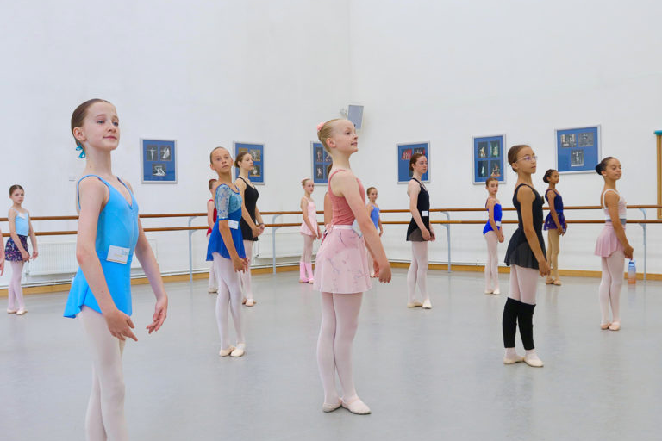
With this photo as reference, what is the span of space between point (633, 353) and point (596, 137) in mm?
5484

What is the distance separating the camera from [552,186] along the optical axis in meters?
8.44

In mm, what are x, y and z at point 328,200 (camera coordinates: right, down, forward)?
(-11, -96, 3173)

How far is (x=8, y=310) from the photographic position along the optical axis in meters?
6.86

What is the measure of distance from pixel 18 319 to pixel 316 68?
22.9 feet

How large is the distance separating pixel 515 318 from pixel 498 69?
689cm

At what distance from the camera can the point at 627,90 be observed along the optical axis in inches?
347

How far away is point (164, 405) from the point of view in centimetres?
329

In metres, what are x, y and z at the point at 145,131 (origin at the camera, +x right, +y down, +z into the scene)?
(-2.67, -1.28, 9.47)

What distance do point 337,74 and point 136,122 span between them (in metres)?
4.01

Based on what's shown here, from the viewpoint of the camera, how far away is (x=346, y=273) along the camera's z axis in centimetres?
301

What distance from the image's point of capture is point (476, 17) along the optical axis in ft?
34.0

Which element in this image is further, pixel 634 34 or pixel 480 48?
pixel 480 48

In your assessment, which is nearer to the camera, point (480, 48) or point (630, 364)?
point (630, 364)

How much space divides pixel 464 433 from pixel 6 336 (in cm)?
417

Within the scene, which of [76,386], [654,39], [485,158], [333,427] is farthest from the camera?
[485,158]

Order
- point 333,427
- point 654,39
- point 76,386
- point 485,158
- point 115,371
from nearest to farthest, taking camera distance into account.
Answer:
point 115,371, point 333,427, point 76,386, point 654,39, point 485,158

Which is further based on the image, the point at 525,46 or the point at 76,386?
the point at 525,46

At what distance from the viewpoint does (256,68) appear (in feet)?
35.4

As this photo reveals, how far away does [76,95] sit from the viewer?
8853mm

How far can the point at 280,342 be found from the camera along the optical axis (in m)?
4.91

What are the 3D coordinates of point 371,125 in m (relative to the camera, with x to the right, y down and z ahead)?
(0.71, -1.70, 11.89)

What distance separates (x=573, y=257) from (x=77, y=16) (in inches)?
299
